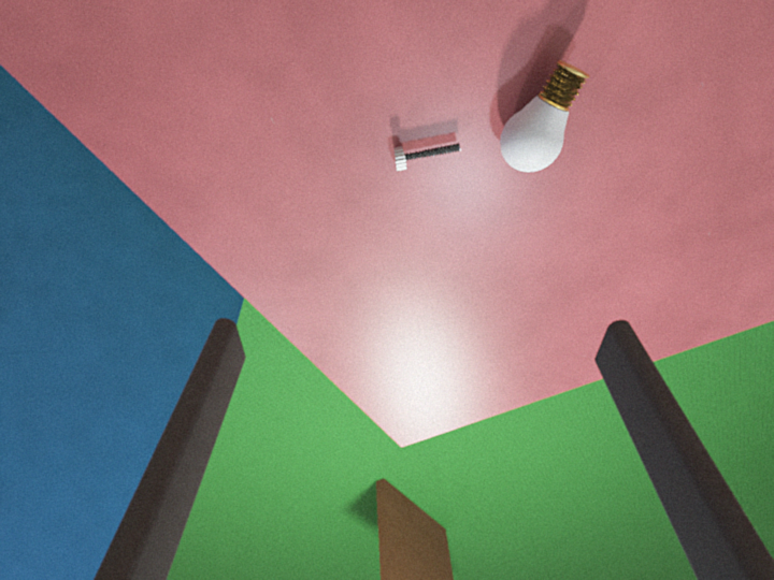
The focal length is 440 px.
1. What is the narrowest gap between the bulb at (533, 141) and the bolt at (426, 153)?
2cm
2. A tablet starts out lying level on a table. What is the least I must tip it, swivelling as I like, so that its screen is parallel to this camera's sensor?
41 degrees
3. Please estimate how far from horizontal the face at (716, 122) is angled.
0 degrees
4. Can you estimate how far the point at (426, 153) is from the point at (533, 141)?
5cm
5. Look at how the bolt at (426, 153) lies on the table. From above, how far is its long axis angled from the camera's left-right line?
10 degrees
